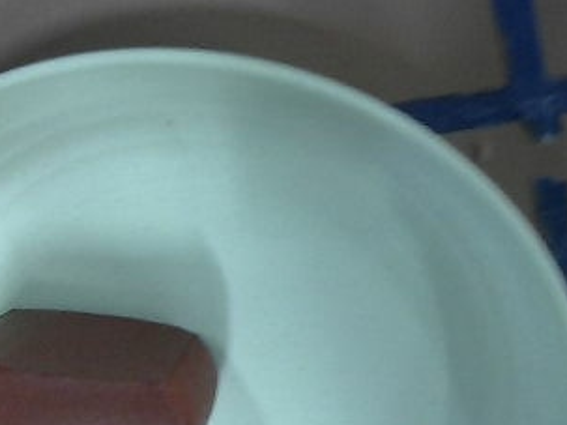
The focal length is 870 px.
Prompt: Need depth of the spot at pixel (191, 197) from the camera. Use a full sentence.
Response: The spot at pixel (191, 197) is at a depth of 221mm.

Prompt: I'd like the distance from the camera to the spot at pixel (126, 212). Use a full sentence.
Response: The camera is separated from the spot at pixel (126, 212) by 223mm.

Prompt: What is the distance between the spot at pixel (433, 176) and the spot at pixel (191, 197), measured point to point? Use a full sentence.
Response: Going straight from the spot at pixel (433, 176) to the spot at pixel (191, 197) covers 61mm.

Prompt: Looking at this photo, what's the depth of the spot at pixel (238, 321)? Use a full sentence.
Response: The spot at pixel (238, 321) lies at roughly 232mm from the camera.

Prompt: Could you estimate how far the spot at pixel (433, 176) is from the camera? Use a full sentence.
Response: From where the picture was taken, the spot at pixel (433, 176) is about 200mm away.

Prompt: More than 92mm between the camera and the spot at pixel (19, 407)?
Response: Yes.

